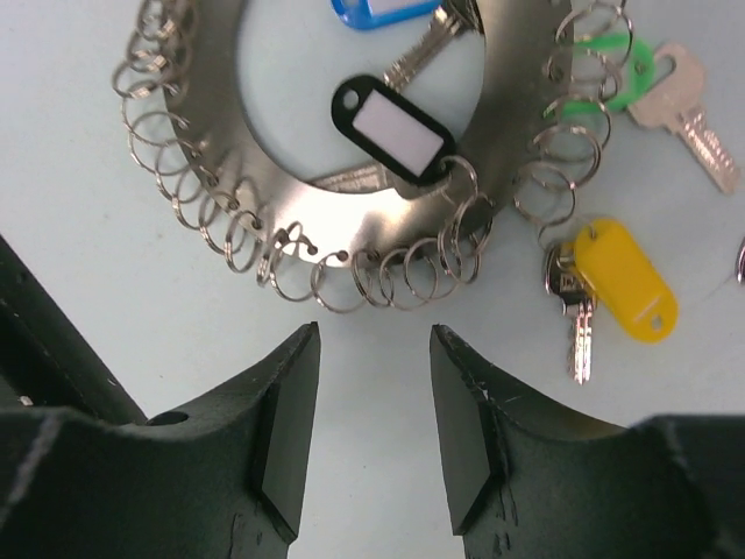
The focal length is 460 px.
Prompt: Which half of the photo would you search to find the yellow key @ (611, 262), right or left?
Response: Right

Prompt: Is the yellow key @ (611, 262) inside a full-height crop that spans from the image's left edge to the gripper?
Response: No

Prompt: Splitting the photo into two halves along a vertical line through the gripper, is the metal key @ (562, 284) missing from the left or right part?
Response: Left

